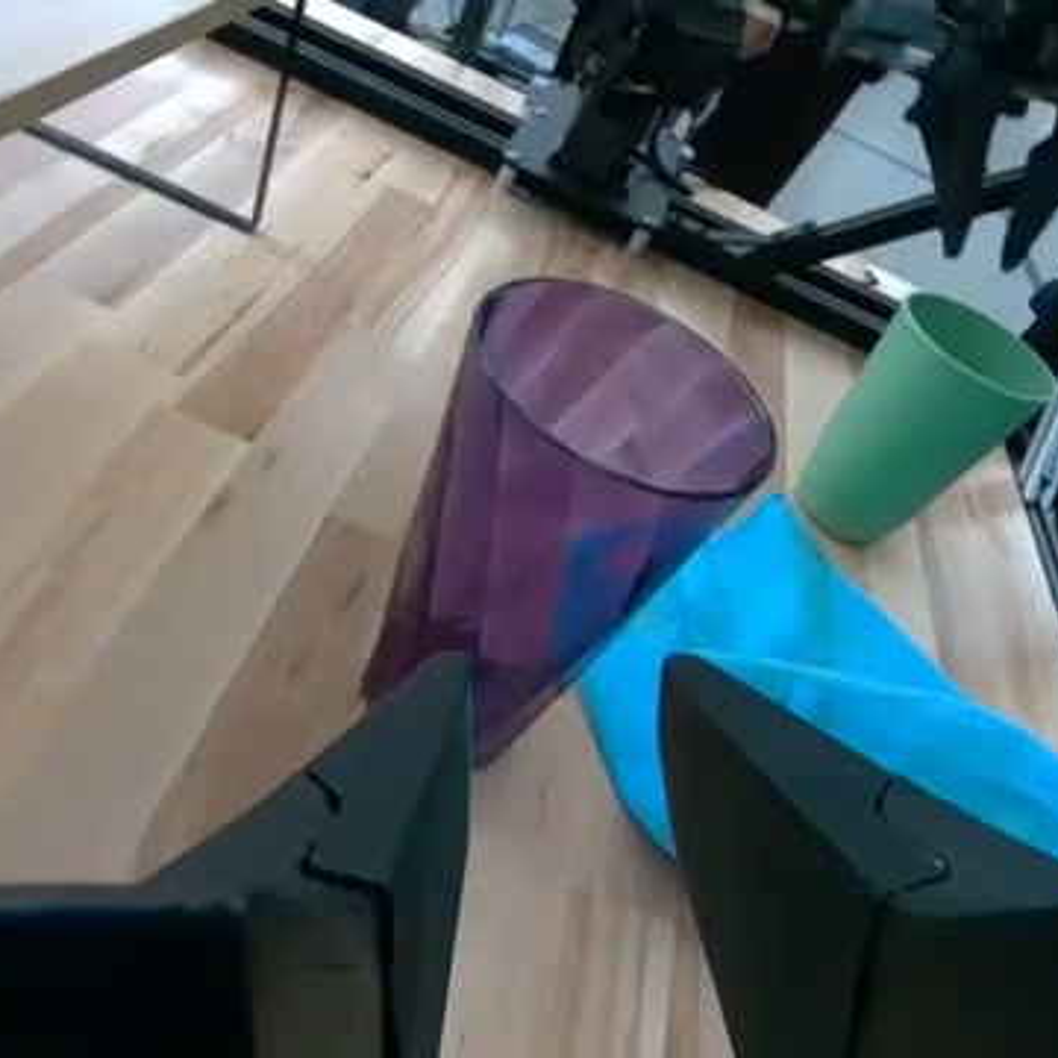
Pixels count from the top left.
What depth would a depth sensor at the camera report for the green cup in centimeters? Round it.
45 cm.
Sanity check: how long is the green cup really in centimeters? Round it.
14 cm.
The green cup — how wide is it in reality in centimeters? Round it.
7 cm.
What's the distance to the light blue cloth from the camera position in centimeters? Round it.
45 cm.
